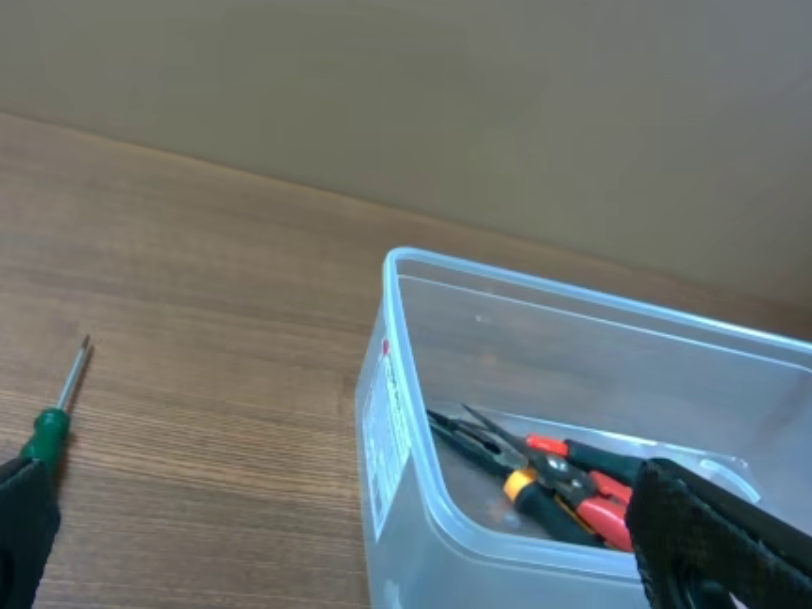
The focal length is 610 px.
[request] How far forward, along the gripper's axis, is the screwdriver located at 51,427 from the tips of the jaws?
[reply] The screwdriver located at 51,427 is 0.145 m ahead.
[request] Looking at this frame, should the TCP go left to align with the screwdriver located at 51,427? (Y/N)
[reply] Y
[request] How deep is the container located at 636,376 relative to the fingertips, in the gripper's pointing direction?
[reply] Roughly 0.249 m ahead of the tips.
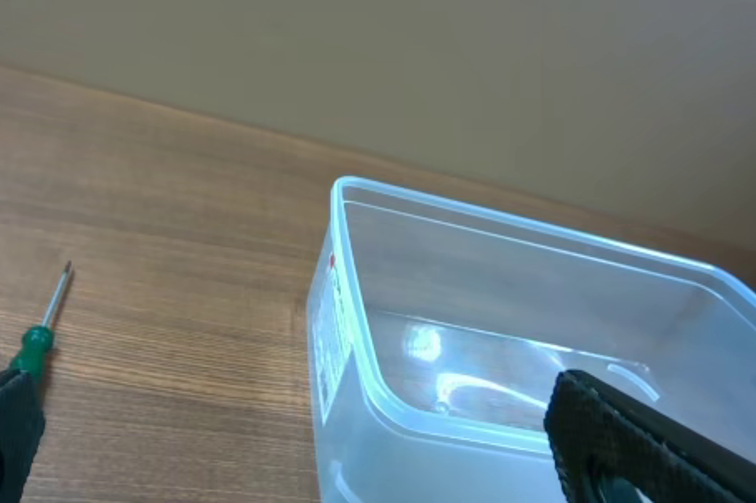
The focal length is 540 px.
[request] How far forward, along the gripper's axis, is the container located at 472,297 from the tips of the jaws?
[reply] The container located at 472,297 is 0.246 m ahead.
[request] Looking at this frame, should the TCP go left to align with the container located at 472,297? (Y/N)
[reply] N
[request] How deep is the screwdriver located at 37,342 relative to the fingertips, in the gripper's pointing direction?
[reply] Roughly 0.145 m ahead of the tips.
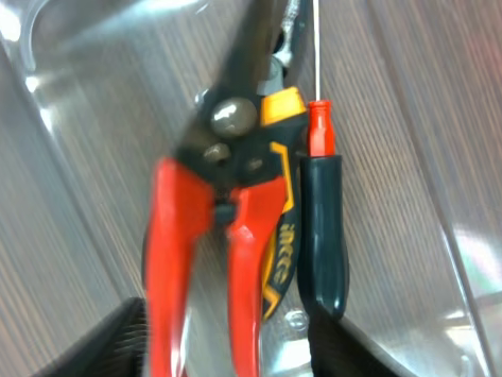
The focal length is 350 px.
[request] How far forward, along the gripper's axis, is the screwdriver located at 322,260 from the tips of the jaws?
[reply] The screwdriver located at 322,260 is 0.045 m ahead.
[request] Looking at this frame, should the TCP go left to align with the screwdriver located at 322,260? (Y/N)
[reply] N
